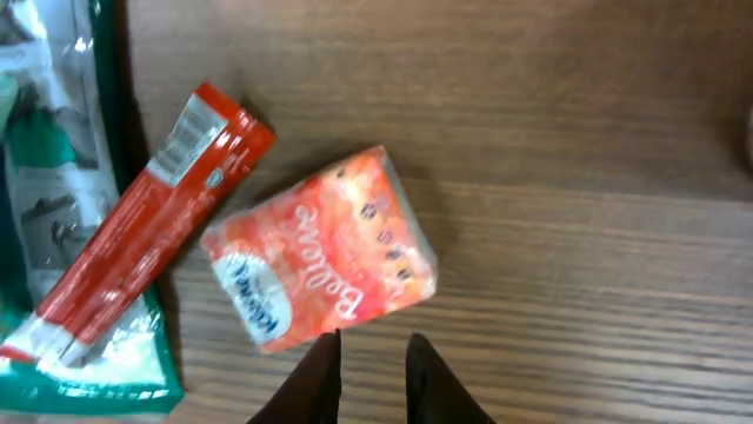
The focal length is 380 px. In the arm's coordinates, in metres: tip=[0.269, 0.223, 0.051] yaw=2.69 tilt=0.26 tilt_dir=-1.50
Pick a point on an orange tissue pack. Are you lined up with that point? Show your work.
Orange tissue pack: at (324, 249)
Going straight down, the gripper lands at: (385, 299)
Gap right in the picture ≈ -0.021 m
Gap up in the picture ≈ 0.015 m
Picture right, in the arm's axes = (cos(yaw), sin(yaw)) = (cos(2.69), sin(2.69)) = (-0.900, 0.436)
Picture up, in the arm's axes = (-sin(yaw), cos(yaw)) = (-0.436, -0.900)
Move = gap right · picture right + gap up · picture up = -0.021 · (-0.900, 0.436) + 0.015 · (-0.436, -0.900) = (0.012, -0.023) m
New position = tip + move = (0.269, 0.223) + (0.012, -0.023) = (0.281, 0.200) m
Distance to move = √(0.012² + (-0.023)²) = 0.026 m
Lined up (within 0.02 m)? 0.026 ≥ 0.02, so no
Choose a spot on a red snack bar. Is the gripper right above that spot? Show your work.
Red snack bar: at (154, 224)
Going straight down, the gripper lands at: (385, 299)
Gap right in the picture ≈ -0.093 m
Gap up in the picture ≈ 0.018 m
Picture right, in the arm's axes = (cos(yaw), sin(yaw)) = (cos(2.69), sin(2.69)) = (-0.900, 0.436)
Picture up, in the arm's axes = (-sin(yaw), cos(yaw)) = (-0.436, -0.900)
Move = gap right · picture right + gap up · picture up = -0.093 · (-0.900, 0.436) + 0.018 · (-0.436, -0.900) = (0.076, -0.057) m
New position = tip + move = (0.269, 0.223) + (0.076, -0.057) = (0.345, 0.166) m
Distance to move = √(0.076² + (-0.057)²) = 0.095 m
Lined up (within 0.02 m)? 0.095 ≥ 0.02, so no
